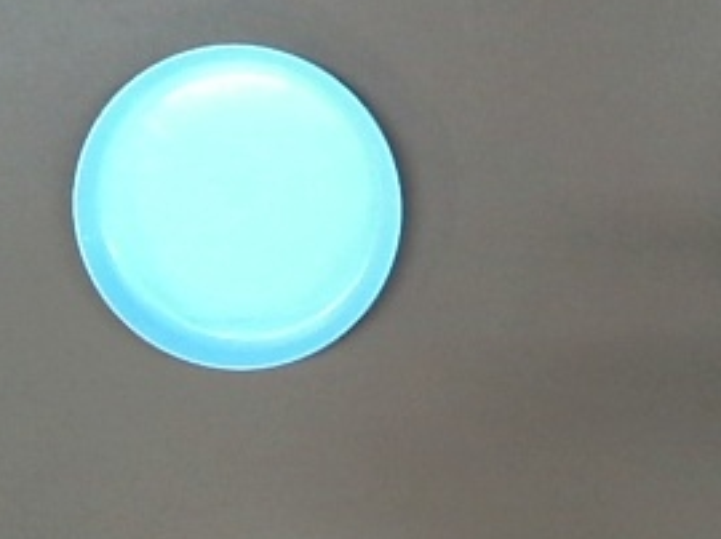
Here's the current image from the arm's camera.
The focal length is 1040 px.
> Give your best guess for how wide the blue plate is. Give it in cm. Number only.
18.7
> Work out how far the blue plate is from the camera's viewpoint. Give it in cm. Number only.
59.9
